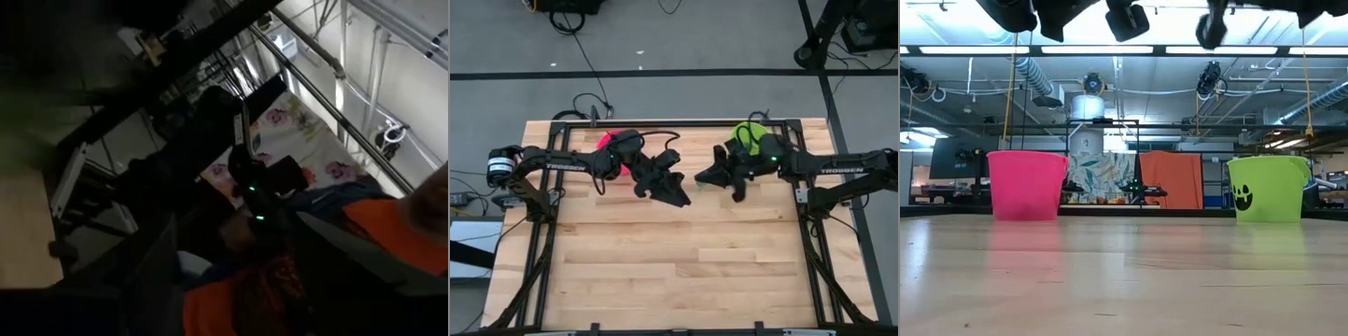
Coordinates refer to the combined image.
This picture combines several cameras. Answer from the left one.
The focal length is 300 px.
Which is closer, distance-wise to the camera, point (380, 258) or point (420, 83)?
point (380, 258)

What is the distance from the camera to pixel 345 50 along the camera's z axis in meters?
4.041

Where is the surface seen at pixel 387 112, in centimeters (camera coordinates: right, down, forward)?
(205.8, -69.8, 390.7)

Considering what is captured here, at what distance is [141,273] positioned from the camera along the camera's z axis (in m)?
0.065

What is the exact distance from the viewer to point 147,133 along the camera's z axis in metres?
5.010

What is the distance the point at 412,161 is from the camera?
12.246ft

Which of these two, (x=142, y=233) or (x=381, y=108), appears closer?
(x=142, y=233)

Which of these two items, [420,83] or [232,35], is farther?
[420,83]

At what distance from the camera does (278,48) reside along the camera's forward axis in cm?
433.1

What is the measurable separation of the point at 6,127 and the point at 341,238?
0.654 m

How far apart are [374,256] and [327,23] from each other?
14.852ft

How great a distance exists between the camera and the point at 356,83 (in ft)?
13.645

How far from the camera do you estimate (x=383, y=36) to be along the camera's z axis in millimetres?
3303

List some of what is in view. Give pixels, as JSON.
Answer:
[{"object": "person", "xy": [429, 215]}]

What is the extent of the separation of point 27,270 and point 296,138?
215.8 centimetres

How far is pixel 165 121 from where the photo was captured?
18.347ft

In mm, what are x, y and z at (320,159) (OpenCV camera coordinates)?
(714, -65, 2286)

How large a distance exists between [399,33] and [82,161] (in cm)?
319.5
